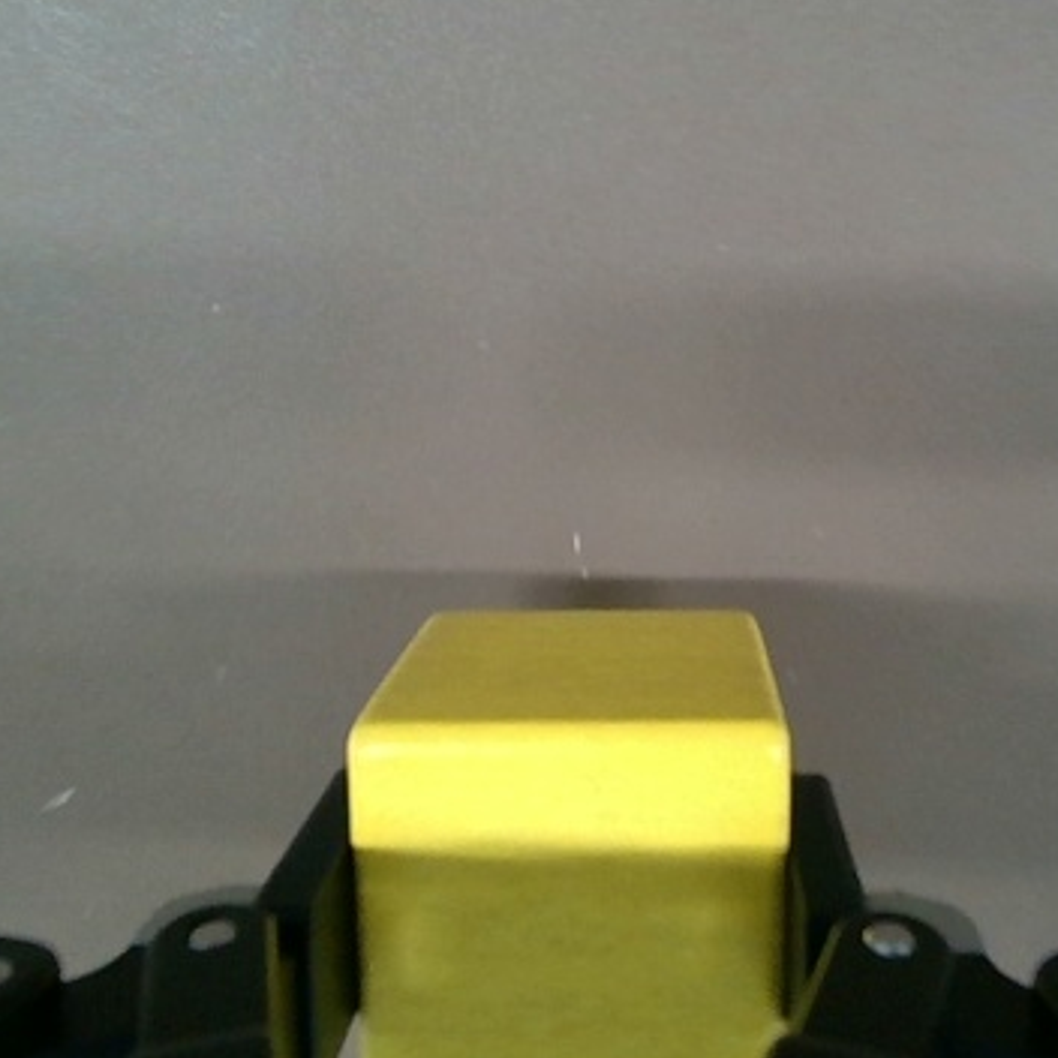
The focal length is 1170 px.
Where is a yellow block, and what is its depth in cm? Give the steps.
Location: (569, 897)
Endpoints: (356, 868), (785, 868)
Size in pixels = 785 - 356 = 429 px
Actual size ≈ 5.0 cm
Depth = focal length * actual size / size in pixels = 1170 * 5.0 / 429 = 13.6 cm
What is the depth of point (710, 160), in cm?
19.3
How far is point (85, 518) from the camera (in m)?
0.21
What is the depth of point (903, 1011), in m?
0.10
